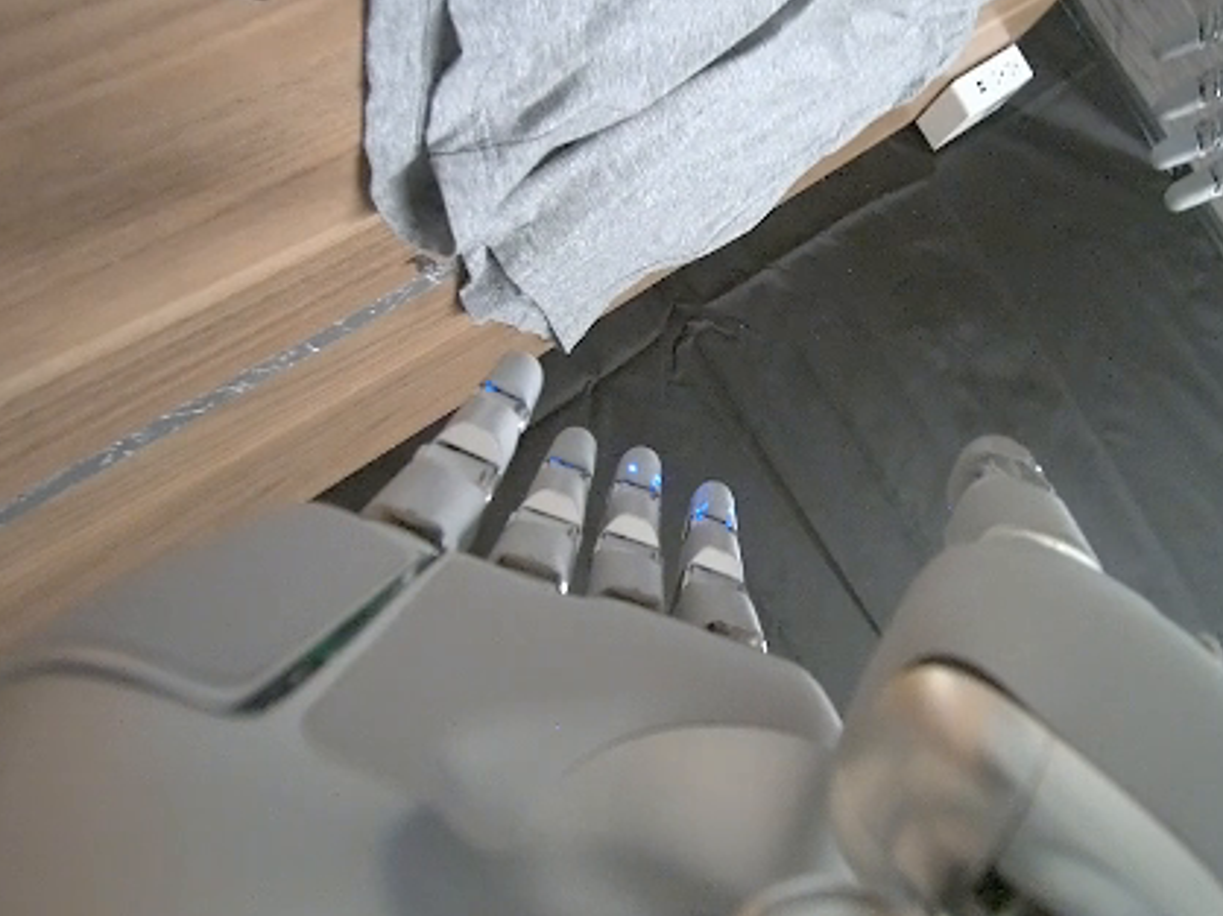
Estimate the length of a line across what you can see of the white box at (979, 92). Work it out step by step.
Real size: about 15.7 cm
Edges: (922, 130), (1025, 62)
Apparent size = sqrt((1025 - 922)^2 + (130 - 62)^2) = 123 px
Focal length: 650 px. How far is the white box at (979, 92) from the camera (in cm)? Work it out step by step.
Depth = focal length * real size / apparent size = 650 * 15.7 / 123 = 83.0 cm
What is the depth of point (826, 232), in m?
0.76
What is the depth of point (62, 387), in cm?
23.6
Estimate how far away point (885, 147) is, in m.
0.81
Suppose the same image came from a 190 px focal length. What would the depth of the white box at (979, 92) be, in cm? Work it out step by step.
Depth = focal length * real size / apparent size = 190 * 15.7 / 123 = 24.3 cm
